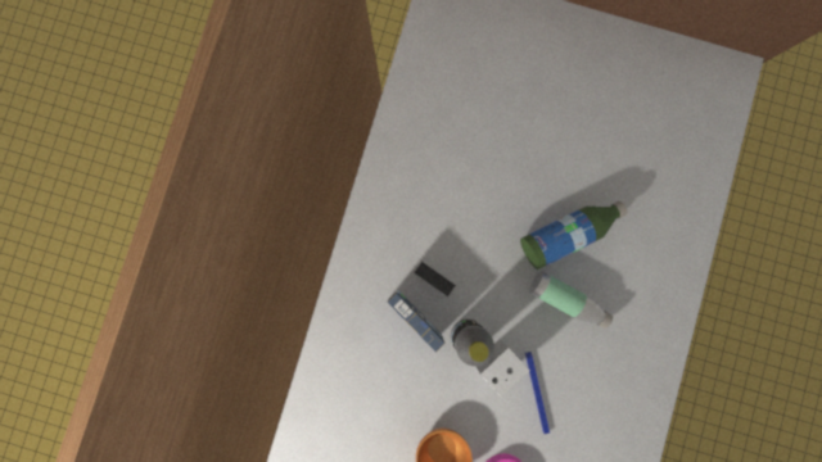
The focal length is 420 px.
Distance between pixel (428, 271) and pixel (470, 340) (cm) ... 16.4cm
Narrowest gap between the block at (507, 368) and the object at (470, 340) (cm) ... 1.3cm
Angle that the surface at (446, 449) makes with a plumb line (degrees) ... 90 degrees
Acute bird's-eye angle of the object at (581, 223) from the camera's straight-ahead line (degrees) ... 65 degrees
